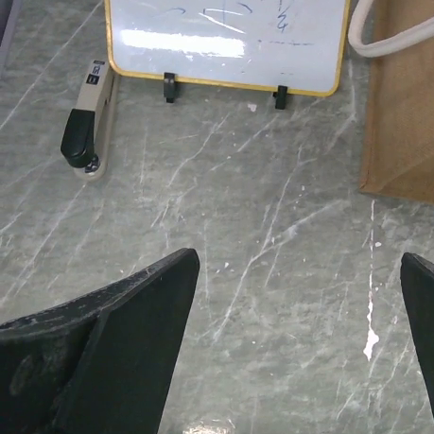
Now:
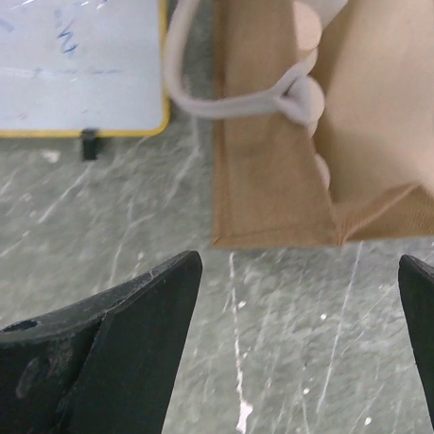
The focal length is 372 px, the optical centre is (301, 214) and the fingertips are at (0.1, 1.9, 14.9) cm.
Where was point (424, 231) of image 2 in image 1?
out of view
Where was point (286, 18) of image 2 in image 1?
out of view
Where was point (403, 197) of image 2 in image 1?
out of view
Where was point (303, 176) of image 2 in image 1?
out of view
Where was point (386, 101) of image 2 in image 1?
out of view
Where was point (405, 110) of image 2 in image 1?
out of view
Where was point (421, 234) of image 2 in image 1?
out of view
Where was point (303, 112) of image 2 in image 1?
out of view
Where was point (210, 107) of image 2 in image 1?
[386, 42]
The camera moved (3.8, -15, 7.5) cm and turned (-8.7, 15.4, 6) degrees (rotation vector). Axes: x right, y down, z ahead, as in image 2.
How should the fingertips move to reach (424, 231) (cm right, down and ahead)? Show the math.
In image 1: out of view, so can't triangulate
Estimated depth ≈ 30.3 cm
Right of the camera = (x - centre x) * depth / focal length = (424 - 301) * 30.3 / 372 = 10.0 cm
Down from the camera = (y - centre y) * depth / focal length = (231 - 214) * 30.3 / 372 = 1.4 cm
From the fingertips = (right, down, depth) - fingertips = (10.0, 1.4, 30.3) - (0.1, 1.9, 14.9) = (9.9, -0.5, 15.4) cm
Is that point where the fingertips would close? no
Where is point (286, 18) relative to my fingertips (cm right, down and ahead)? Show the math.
In image 1: out of view, so can't triangulate
Estimated depth ≈ 26.8 cm
Right of the camera ≈ -1.1 cm
Down from the camera ≈ -14.3 cm
From the fingertips = (right, down, depth) - fingertips = (-1.1, -14.3, 26.8) - (0.1, 1.9, 14.9) = (-1.2, -16.2, 11.9) cm
Is that point where the fingertips would close? no
